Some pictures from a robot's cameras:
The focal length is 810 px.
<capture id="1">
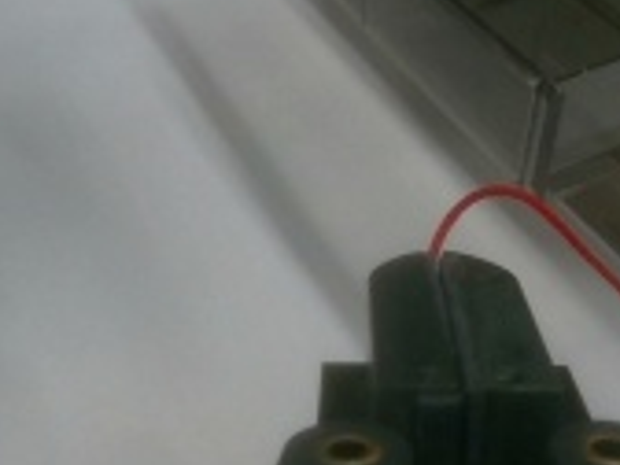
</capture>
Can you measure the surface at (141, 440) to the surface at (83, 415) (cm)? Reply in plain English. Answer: The distance is about 1.9 cm.
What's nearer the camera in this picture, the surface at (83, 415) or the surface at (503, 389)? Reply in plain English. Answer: The surface at (503, 389) is in front.
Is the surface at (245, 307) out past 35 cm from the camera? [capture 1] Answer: Nope.
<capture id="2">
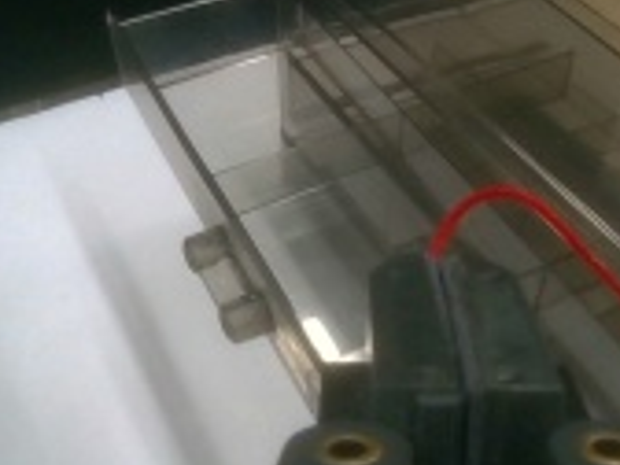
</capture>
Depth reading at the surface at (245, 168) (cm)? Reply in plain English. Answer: Around 32.7 cm.
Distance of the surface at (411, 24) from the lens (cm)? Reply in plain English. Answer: About 30.5 cm from the camera.
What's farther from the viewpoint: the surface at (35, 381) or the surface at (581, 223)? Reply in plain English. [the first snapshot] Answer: The surface at (581, 223), it's more distant.
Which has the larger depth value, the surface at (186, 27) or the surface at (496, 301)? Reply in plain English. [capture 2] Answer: The surface at (186, 27) is the farther one.
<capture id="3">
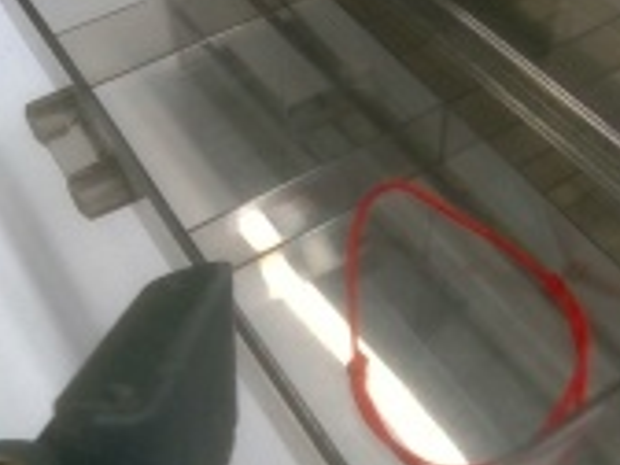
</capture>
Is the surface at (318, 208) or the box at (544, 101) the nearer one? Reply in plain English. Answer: The box at (544, 101) is in front.
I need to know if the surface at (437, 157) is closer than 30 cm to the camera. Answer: Yep.
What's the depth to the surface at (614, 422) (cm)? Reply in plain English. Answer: It's 12.2 cm away.
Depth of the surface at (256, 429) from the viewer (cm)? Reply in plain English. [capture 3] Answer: The camera is 22.4 cm from the surface at (256, 429).
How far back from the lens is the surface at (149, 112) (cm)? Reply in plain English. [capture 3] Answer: The surface at (149, 112) sits about 30.5 cm away.
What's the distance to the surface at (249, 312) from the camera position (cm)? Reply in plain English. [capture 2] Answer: Its depth is about 18.9 cm.
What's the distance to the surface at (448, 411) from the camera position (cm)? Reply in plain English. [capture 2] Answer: The surface at (448, 411) sits about 7.8 cm away.
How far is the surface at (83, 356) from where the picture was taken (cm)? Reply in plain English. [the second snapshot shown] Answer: 29.0 cm from the camera.
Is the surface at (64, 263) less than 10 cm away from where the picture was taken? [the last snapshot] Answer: Nope.
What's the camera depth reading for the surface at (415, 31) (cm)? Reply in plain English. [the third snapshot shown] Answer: Looks like 17.6 cm.
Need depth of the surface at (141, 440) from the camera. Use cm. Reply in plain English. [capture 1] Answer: Depth: 21.6 cm.
